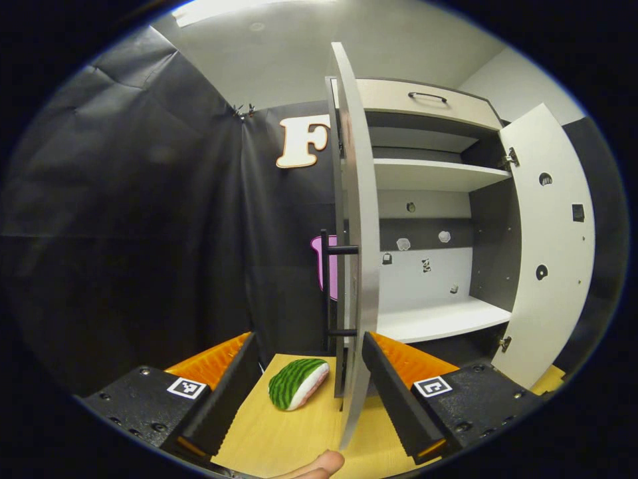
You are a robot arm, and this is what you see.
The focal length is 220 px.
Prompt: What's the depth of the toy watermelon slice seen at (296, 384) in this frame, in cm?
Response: 53.0 centimeters.

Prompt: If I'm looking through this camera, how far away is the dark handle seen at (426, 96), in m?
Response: 0.379 meters.

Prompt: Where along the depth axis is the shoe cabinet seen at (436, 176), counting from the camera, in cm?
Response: 48.6 centimeters.

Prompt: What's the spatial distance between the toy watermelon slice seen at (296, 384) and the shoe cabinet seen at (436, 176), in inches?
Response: 31.9 inches.

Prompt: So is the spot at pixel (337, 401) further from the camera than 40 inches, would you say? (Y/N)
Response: N.

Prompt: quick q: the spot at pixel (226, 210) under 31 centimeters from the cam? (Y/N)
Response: N.

